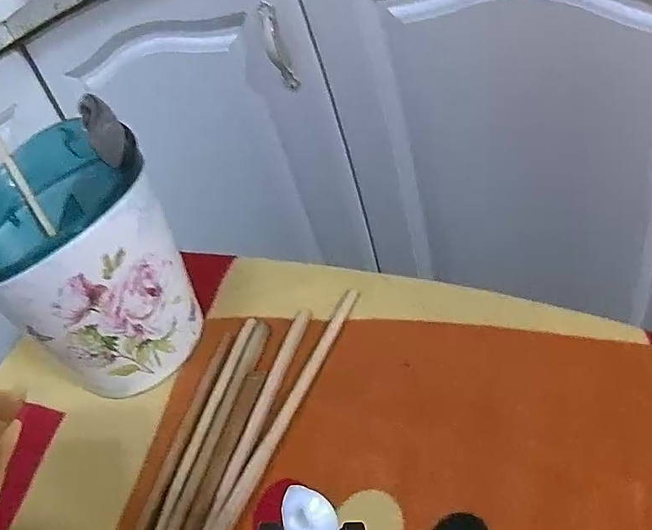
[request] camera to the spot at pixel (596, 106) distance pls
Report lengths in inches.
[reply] Somewhere near 17.4 inches.
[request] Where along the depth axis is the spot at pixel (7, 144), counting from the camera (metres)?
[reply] Approximately 0.663 metres.
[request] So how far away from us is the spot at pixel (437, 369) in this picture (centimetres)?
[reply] It's 25.2 centimetres away.
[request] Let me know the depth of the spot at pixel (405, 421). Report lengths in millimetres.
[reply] Depth: 232 millimetres.
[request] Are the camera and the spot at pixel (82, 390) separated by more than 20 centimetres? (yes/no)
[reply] yes
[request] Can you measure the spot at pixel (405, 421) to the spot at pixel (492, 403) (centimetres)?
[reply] roughly 4.2 centimetres
